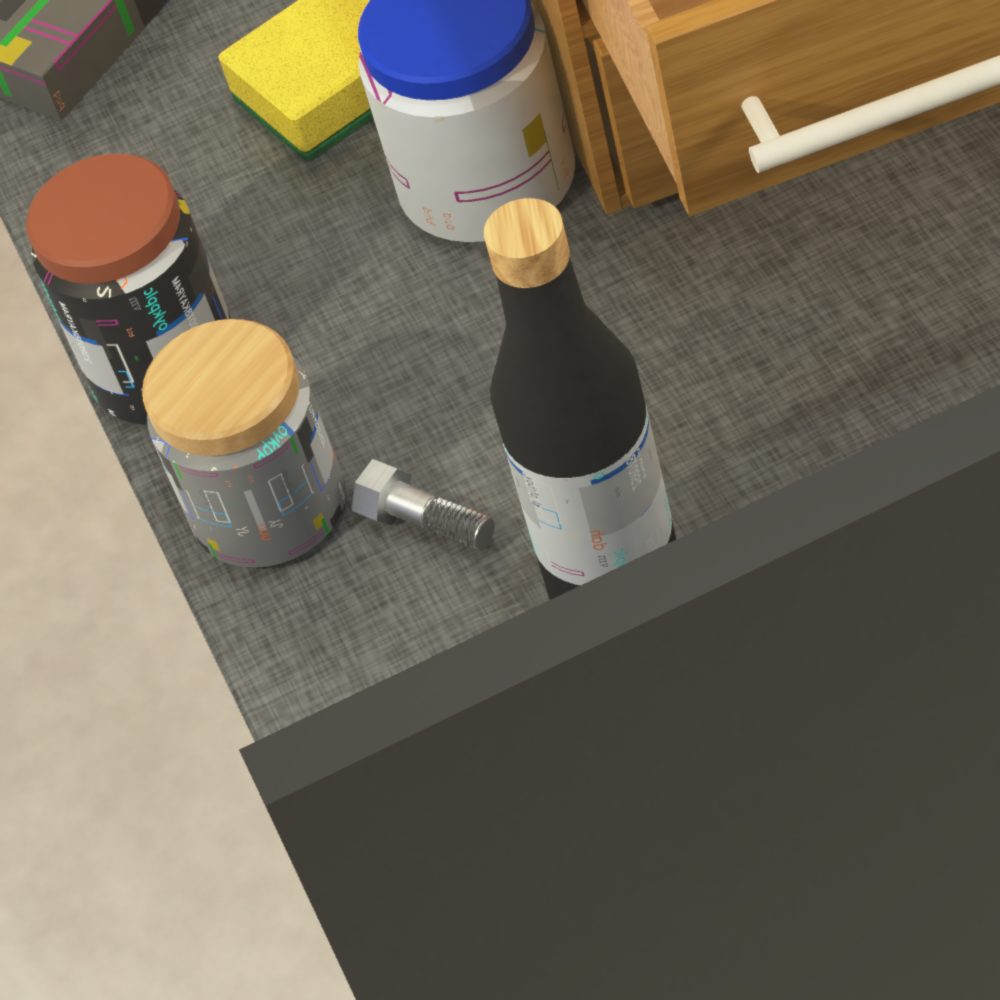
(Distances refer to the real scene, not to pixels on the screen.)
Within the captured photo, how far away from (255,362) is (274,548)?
90mm

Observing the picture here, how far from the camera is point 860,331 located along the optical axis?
1.365m

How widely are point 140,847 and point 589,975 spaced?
4.764ft

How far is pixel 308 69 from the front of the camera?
58.60 inches

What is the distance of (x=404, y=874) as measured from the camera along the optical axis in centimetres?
82.9

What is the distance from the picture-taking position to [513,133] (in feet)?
4.547

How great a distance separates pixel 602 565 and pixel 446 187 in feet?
0.810

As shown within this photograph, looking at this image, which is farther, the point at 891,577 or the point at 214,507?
the point at 214,507

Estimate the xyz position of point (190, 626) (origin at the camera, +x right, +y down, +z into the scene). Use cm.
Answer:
(-25.3, 10.3, 244.4)

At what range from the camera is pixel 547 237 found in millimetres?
1119

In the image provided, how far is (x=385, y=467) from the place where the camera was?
1335 mm

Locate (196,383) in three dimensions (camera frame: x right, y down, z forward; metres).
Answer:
(-0.131, -0.050, 1.288)

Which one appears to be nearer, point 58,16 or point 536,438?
point 536,438

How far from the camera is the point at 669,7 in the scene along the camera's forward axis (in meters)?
1.336

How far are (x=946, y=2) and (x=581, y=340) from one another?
211 mm

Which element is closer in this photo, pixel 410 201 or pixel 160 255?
pixel 160 255

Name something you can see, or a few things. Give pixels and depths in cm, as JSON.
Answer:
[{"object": "jar", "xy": [243, 443], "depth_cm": 127.6}]

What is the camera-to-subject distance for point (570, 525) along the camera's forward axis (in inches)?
48.15
